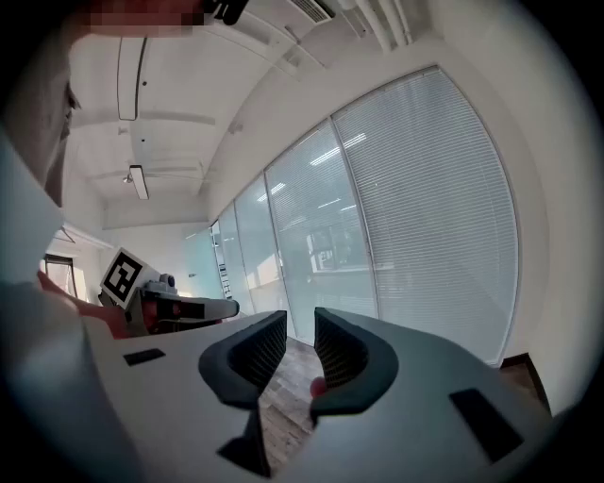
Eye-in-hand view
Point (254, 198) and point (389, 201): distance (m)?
1.80
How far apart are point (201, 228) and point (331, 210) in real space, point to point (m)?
3.77
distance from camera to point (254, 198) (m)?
2.06
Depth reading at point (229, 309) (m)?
0.16
